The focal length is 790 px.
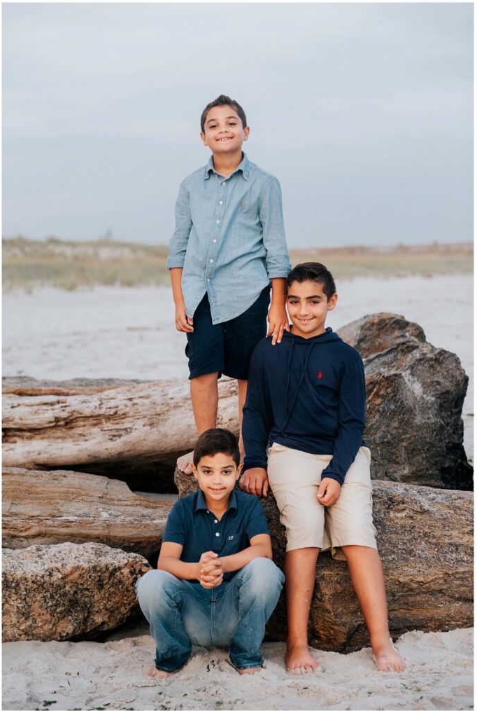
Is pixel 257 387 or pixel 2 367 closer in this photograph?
pixel 257 387

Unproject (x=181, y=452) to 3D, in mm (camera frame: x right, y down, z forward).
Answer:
(-405, 691, 5628)

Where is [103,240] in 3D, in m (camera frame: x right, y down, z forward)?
(-6.46, -5.48, 37.81)

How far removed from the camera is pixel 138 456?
5.63 metres

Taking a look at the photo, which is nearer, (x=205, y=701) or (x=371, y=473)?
(x=205, y=701)

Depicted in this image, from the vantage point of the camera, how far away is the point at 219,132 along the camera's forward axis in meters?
4.21

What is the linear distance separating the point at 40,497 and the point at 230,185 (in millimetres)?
2253

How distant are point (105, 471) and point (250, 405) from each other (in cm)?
218

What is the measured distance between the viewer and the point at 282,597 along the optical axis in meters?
3.91

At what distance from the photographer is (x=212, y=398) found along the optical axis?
14.8 feet

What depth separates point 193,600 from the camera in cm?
351

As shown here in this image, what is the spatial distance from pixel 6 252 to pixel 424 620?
2911 centimetres

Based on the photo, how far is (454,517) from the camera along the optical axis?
411cm

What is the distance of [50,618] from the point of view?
389 centimetres

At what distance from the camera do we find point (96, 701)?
324cm

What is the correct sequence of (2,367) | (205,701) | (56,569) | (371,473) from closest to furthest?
(205,701)
(56,569)
(371,473)
(2,367)

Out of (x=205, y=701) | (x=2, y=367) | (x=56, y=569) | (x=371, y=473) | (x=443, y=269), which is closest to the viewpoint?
(x=205, y=701)

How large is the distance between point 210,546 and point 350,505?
68 cm

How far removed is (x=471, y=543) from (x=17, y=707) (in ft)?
7.51

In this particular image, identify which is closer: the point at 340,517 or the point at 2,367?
the point at 340,517

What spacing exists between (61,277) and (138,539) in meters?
20.1

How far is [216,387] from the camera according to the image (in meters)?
4.49

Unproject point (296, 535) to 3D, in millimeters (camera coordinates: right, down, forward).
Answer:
(270, 832, 3665)
